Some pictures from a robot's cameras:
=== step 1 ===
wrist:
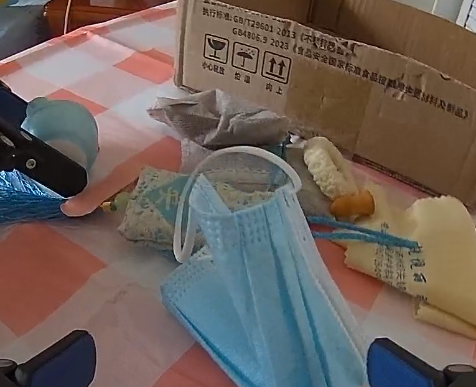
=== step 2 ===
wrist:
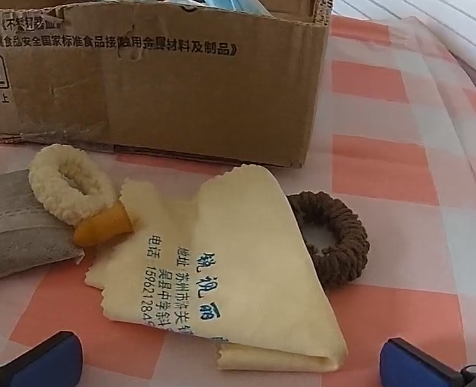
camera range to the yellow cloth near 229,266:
0.17 m.
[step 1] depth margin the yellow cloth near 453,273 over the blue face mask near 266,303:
0.08 m.
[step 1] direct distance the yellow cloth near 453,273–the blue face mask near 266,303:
0.13 m.
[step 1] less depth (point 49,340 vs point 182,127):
Point 49,340.
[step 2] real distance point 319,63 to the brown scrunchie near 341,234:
0.07 m.
